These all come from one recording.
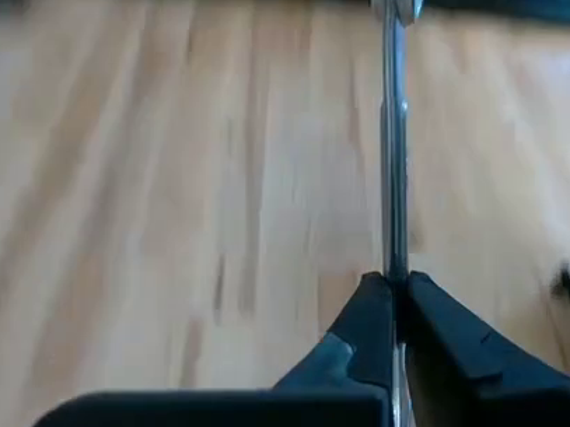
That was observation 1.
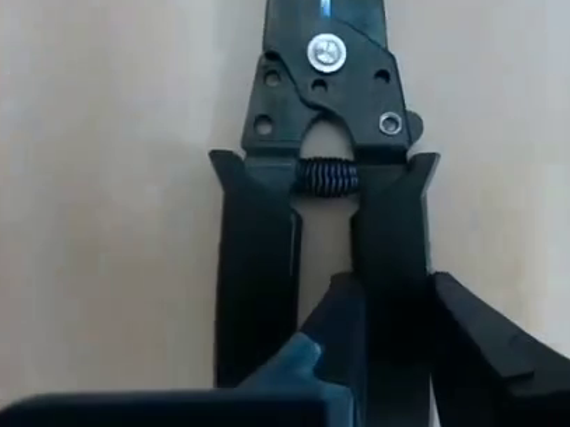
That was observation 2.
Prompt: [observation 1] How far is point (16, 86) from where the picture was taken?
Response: 44 centimeters.

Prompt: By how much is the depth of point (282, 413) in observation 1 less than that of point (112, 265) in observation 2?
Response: 7 centimeters.

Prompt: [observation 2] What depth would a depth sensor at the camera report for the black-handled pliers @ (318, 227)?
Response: 10 centimeters.

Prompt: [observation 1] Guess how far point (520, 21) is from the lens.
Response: 55 centimeters.

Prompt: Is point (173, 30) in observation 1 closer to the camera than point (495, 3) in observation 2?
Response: No.

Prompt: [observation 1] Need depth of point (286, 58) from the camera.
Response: 48 centimeters.

